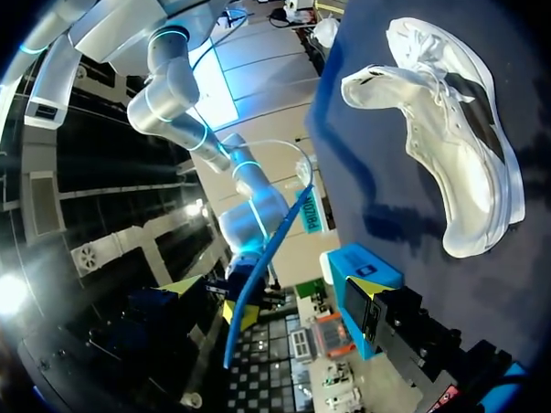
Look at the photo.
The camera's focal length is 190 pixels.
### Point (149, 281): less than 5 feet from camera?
No

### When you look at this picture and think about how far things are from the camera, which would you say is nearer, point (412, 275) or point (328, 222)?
Point (412, 275)

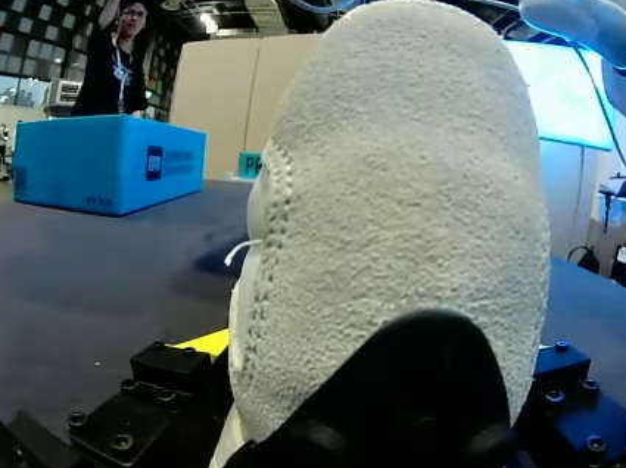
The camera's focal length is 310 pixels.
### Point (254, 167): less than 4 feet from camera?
No

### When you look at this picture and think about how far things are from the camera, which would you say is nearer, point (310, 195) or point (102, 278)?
Point (310, 195)

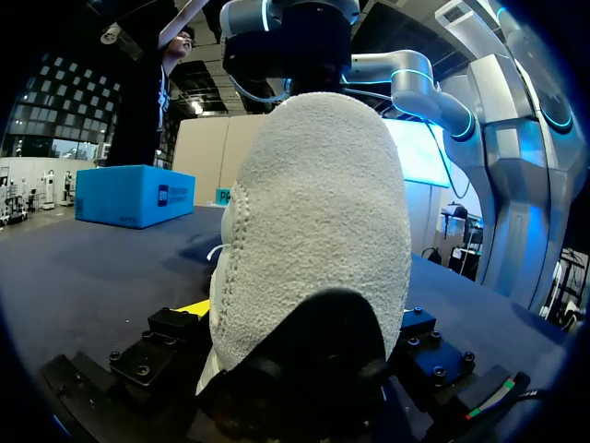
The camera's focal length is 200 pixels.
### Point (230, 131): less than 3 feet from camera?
No

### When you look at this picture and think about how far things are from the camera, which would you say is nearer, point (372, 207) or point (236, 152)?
Point (372, 207)

